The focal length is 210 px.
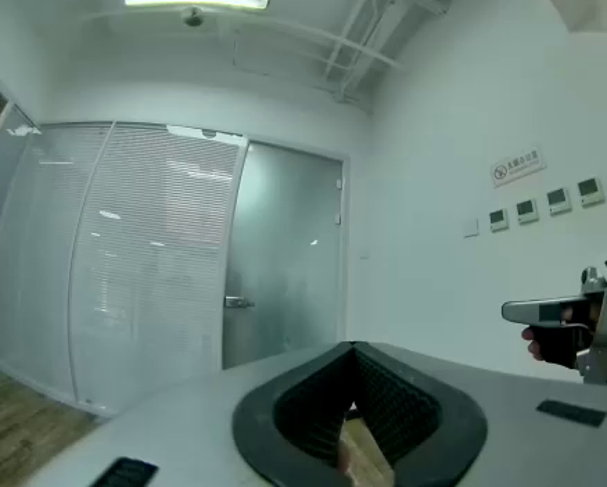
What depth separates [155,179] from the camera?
140.9 centimetres

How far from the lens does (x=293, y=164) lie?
1764mm

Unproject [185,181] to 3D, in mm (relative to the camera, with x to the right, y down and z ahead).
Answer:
(-886, -452, 1470)

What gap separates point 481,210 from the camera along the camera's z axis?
2.450 feet

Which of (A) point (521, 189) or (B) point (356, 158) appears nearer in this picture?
(A) point (521, 189)

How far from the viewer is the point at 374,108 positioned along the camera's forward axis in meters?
2.007

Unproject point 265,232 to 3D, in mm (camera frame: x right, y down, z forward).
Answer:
(-289, -83, 1597)

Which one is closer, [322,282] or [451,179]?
[451,179]

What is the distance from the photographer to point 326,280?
1.654 meters

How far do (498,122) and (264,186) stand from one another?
1593 millimetres

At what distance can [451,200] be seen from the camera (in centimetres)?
94.1

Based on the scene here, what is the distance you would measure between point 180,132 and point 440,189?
193.5cm

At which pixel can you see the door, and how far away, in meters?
(290, 267), 1.599 meters

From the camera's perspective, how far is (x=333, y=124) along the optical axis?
1.948m

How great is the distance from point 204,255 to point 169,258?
0.785 ft

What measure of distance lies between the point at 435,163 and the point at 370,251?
0.881 metres

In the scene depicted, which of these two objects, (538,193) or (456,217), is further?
(456,217)

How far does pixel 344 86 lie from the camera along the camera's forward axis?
1905 mm
